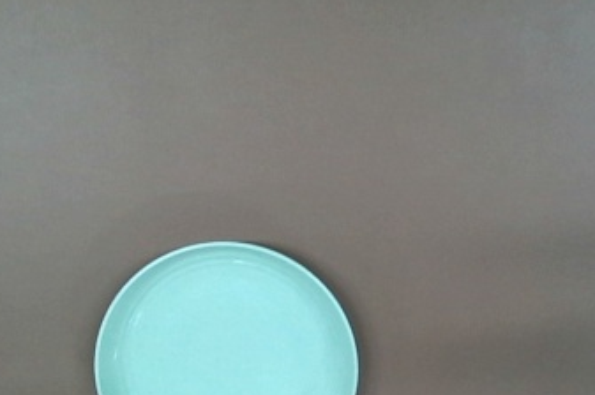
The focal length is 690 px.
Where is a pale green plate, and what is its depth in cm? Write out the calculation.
Location: (226, 367)
Edges: (94, 367), (359, 367)
Apparent span = 359 - 94 = 265 px
Physical span ≈ 20.0 cm
Distance from the camera = focal length * physical span / apparent span = 690 * 20.0 / 265 = 52.1 cm
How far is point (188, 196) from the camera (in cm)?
51.5
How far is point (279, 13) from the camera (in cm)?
49.0
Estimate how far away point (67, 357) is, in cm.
54.0
